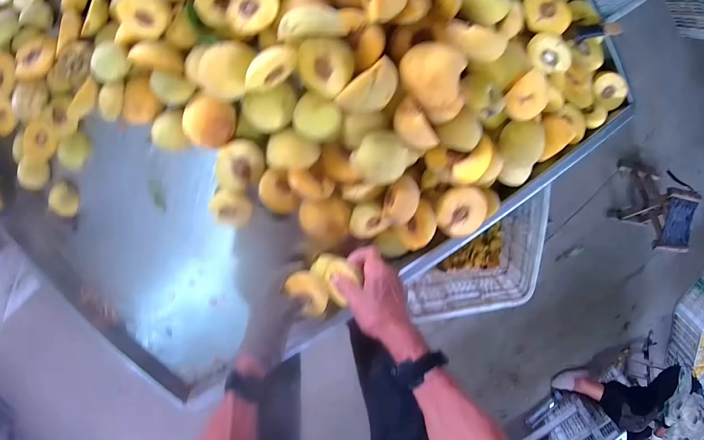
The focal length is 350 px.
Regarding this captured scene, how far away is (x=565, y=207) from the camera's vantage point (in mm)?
1008

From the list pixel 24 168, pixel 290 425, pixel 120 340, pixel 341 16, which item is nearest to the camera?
pixel 341 16

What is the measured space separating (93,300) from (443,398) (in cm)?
64.1

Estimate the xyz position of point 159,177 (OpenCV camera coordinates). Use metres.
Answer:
(-0.296, -0.076, 0.484)

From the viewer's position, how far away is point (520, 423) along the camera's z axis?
1.376 m

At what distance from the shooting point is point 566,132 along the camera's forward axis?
0.426 metres

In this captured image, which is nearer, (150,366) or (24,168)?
(24,168)

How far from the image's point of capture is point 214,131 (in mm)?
415

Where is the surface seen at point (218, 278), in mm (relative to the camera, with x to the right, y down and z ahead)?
(-226, 96, 556)

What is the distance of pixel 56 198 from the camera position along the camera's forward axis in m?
0.435

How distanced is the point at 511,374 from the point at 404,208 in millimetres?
1202

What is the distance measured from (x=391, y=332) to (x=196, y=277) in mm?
350

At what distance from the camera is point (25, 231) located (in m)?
0.445

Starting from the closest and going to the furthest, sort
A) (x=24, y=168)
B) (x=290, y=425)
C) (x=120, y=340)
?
(x=24, y=168)
(x=120, y=340)
(x=290, y=425)

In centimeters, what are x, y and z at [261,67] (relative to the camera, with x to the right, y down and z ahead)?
(-9.5, -17.2, 35.2)

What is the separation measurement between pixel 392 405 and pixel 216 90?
1.730ft

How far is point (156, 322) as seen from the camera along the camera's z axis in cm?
56.9

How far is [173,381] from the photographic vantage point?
0.591 meters

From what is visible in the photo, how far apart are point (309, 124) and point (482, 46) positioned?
22.4 centimetres

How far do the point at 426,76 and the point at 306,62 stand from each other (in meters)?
0.136

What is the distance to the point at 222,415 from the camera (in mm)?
346

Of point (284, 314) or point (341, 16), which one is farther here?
point (284, 314)
